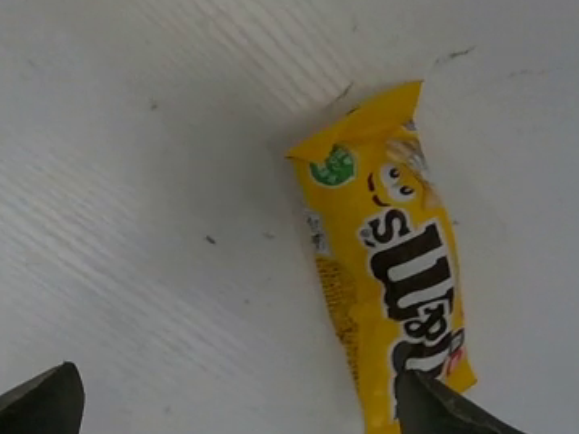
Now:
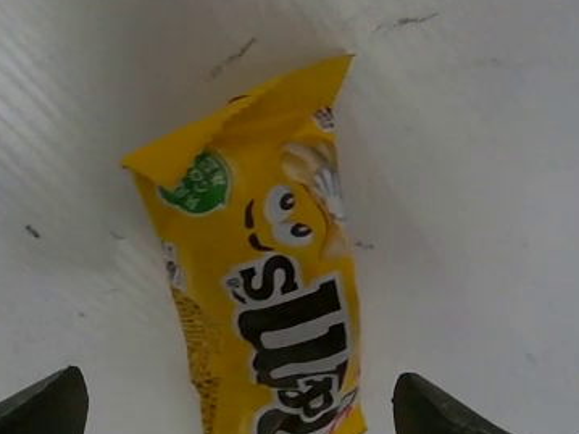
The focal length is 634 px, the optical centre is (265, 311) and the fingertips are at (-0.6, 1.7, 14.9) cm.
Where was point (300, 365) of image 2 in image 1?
[420, 293]
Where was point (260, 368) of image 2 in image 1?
[390, 302]
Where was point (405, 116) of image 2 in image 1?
[466, 120]
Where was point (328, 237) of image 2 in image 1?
[425, 195]
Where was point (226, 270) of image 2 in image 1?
[359, 224]
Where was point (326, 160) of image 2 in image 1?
[415, 149]
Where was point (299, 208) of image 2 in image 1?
[403, 177]
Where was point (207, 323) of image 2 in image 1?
[345, 281]
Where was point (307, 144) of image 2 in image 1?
[400, 140]
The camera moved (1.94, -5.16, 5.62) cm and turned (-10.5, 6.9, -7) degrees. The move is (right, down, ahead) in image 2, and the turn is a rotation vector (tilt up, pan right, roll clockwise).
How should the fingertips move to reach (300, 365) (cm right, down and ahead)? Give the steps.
In image 1: (420, 293)
Lens distortion: small
Without the rotation = (420, 293) rotated by (10.5, -6.9, 7) degrees = (351, 191)
Parallax in y = 191 - 365 = -174 px
Pixels from centre = 191 - 311 = -120 px
Depth = (focal length * move down - pixels from centre * move ahead) / parallax = (634 * (-5.16) - (-120) * 5.62) / (-174) = (-3271.44 - (-674.4)) / (-174) = -2597.04 / (-174) = 14.9 cm
Right of the camera = (x - centre x) * depth / focal length = (300 - 265) * 14.9 / 634 = 0.8 cm
Down from the camera = (y - centre y) * depth / focal length = (365 - 311) * 14.9 / 634 = 1.3 cm
From the fingertips = (right, down, depth) - fingertips = (0.8, 1.3, 14.9) - (-0.6, 1.7, 14.9) = (1.4, -0.4, 0.0) cm
Between the fingers? yes
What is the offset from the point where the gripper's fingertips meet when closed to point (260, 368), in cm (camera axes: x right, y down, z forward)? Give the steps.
In image 1: (390, 302)
Lens distortion: small
Without the rotation = (390, 302) rotated by (10.5, -6.9, 7) degrees = (321, 196)
Parallax in y = 196 - 368 = -172 px
Pixels from centre = 196 - 311 = -115 px
Depth = (focal length * move down - pixels from centre * move ahead) / parallax = (634 * (-5.16) - (-115) * 5.62) / (-172) = (-3271.44 - (-646.3)) / (-172) = -2625.14 / (-172) = 15.3 cm
Right of the camera = (x - centre x) * depth / focal length = (260 - 265) * 15.3 / 634 = -0.1 cm
Down from the camera = (y - centre y) * depth / focal length = (368 - 311) * 15.3 / 634 = 1.4 cm
From the fingertips = (right, down, depth) - fingertips = (-0.1, 1.4, 15.3) - (-0.6, 1.7, 14.9) = (0.5, -0.3, 0.4) cm
Between the fingers? yes
